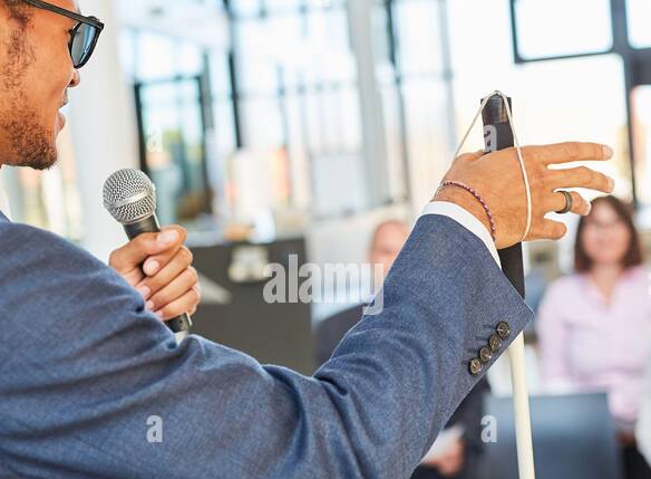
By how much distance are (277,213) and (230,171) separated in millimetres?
510

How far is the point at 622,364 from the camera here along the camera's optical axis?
447 cm

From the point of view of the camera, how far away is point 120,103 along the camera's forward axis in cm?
638

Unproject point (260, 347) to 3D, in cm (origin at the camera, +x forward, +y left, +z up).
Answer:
(873, 45, -74)

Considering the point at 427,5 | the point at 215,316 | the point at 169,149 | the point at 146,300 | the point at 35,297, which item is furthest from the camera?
the point at 427,5

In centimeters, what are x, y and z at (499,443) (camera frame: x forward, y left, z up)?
(406, -56, -65)

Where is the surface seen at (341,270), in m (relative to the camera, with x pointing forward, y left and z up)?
(11.18, -0.14, -0.28)

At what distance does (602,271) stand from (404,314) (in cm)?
383

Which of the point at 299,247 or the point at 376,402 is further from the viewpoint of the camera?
the point at 299,247

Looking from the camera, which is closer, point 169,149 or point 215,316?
point 215,316

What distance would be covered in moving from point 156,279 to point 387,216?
43.9 ft

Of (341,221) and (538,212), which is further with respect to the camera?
(341,221)

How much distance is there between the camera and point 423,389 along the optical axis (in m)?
0.97

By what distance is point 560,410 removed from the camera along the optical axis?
4.06 m

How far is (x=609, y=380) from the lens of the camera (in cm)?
447

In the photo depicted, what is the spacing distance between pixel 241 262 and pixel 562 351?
435 centimetres

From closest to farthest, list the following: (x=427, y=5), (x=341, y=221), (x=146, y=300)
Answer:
(x=146, y=300), (x=341, y=221), (x=427, y=5)

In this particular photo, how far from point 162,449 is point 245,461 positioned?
6 cm

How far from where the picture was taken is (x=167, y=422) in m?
0.92

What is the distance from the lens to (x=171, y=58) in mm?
14671

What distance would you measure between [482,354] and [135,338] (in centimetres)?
28

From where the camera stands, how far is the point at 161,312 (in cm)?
126

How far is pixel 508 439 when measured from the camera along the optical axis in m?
4.11
